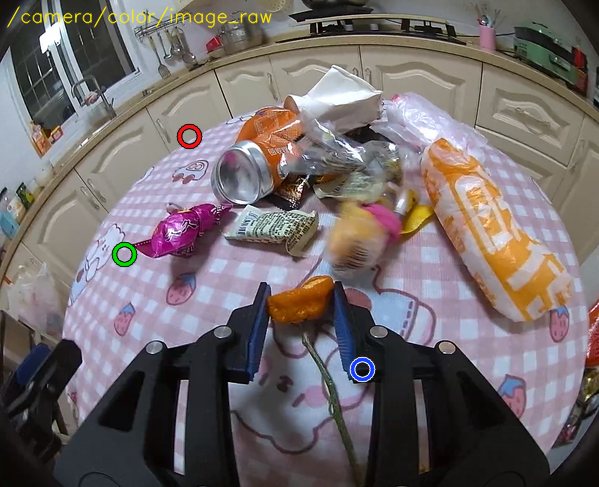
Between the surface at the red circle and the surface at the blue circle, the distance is 125 cm.
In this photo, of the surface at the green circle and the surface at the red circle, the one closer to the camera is the surface at the green circle.
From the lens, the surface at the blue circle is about 6 cm away.
